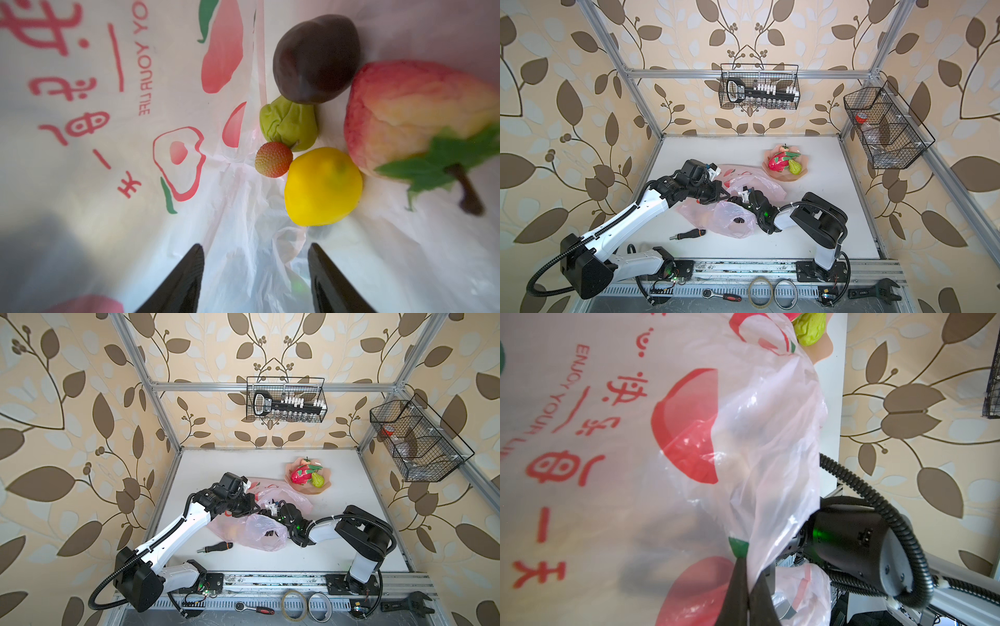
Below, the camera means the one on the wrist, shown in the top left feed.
How distant is the strawberry @ (272, 160) from the gripper fingertips (centimeters)? around 9 cm
The gripper must shift which way to line up with the dark plum @ (315, 58), left or right? right
I'm trying to aim at the lemon @ (323, 187) — tell me the sideways and up/down shift. (Unit: centimeters) 5 cm right, then 1 cm up
Move the jaws to point at the green leaf @ (441, 156): how far each way (centimeters)? 7 cm right, then 6 cm up
Which direction and how far sideways to align the fingertips with the wrinkled green fruit @ (287, 123) (centimeters)? 3 cm right
